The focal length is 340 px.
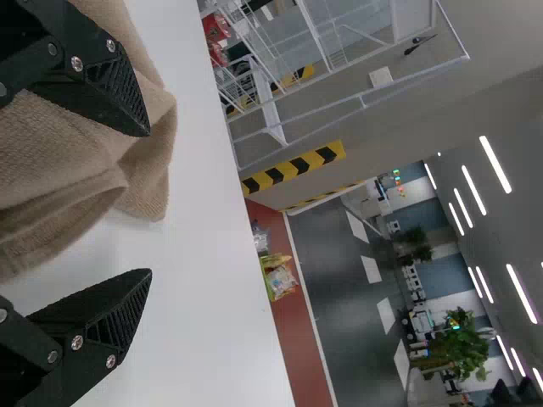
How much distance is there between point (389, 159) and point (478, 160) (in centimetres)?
489.1

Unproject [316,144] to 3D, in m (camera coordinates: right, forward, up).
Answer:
(0.273, 2.201, 0.376)

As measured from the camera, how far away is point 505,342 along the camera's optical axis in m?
9.005

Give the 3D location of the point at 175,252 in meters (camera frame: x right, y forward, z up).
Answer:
(-0.089, 0.298, -0.045)

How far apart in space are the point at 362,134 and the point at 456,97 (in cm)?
55.3

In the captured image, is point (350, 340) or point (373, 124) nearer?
point (373, 124)

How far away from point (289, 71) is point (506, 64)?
1.292 metres

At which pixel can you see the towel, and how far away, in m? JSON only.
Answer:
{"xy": [68, 161], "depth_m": 0.166}

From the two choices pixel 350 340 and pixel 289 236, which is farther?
pixel 350 340

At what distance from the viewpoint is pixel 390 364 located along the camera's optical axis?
17.529 feet

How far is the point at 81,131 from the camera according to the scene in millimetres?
171

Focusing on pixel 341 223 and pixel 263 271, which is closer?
pixel 263 271

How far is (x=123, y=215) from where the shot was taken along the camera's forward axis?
25.8 centimetres

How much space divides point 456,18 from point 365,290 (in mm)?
4435

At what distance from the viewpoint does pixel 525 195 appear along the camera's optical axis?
4.812 meters

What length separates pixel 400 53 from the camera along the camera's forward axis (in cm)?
206.2

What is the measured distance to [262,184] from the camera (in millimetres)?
2332

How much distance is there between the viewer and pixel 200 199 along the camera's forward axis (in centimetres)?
36.7
